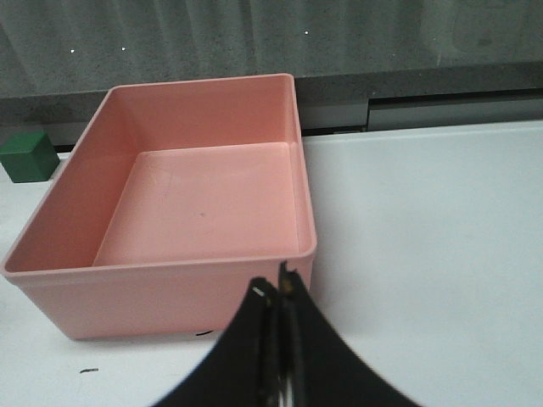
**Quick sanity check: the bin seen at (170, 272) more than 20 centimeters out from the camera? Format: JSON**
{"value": true}

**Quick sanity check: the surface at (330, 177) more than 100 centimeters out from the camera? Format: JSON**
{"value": false}

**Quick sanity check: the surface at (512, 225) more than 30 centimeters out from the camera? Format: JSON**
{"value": true}

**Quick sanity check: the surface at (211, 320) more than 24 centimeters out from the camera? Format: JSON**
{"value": true}

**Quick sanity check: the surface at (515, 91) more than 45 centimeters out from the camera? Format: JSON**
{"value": true}

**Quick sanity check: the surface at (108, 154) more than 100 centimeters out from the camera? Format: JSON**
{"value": false}

